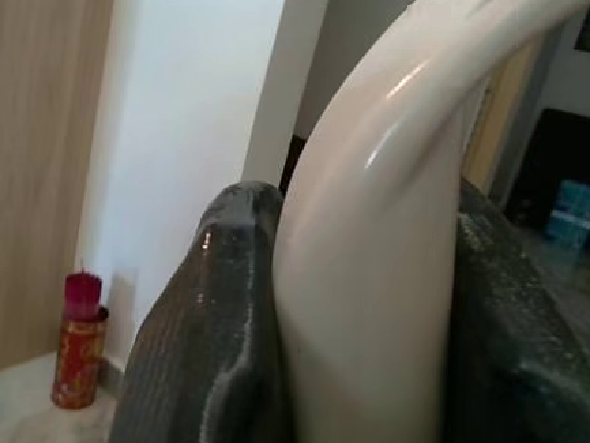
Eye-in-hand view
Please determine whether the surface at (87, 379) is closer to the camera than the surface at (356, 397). No.
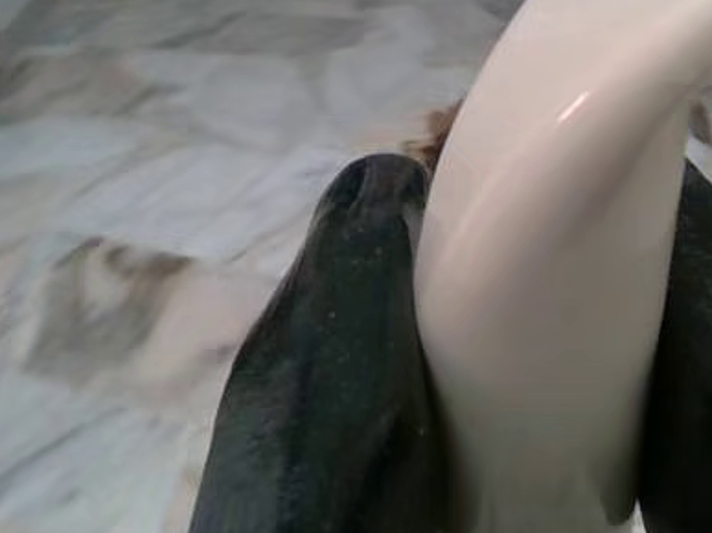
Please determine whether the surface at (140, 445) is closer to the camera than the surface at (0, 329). Yes.
